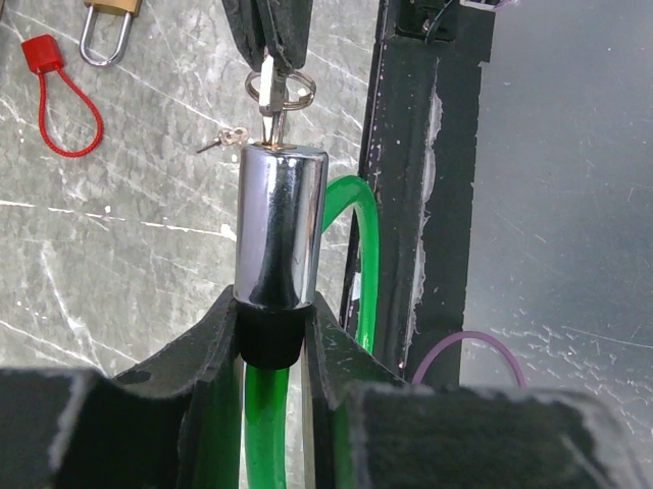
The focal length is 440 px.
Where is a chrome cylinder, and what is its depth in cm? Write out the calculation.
Position in the image: (282, 172)
Edge pixels: (275, 309), (285, 147)
Size in the image = √((285 − 275)² + (309 − 147)²) = 162 px
Physical size ≈ 4.0 cm
Distance = focal length × physical size ÷ size in the image = 440 × 4.0 ÷ 162 = 10.9 cm
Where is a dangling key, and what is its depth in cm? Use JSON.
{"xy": [231, 137], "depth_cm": 47.3}
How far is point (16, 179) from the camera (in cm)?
46.0
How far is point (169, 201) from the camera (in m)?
0.463
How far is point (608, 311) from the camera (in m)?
0.462
